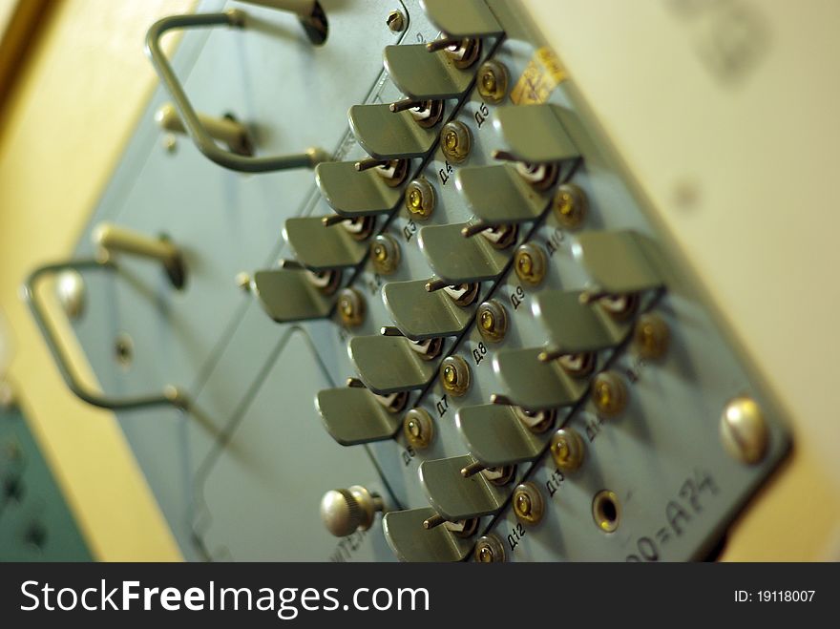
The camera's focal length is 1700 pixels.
Query: what's the gap in depth from the metal bolt @ (744,429) to the round knob @ (348,510)
[a] 37 mm
[b] 67 mm
[c] 11 mm
[d] 21 mm
Result: [b]
Query: What's the depth of the metal handle @ (192,115) in this frame?
[a] 736 mm
[b] 415 mm
Result: [b]
Query: How far from the metal handle @ (192,115) is the round knob @ (348,510)?
[a] 51 mm
[b] 103 mm
Result: [b]
Query: Looking at this photo, what's the depth of the yellow sticker @ (538,78)?
[a] 776 mm
[b] 181 mm
[c] 374 mm
Result: [c]
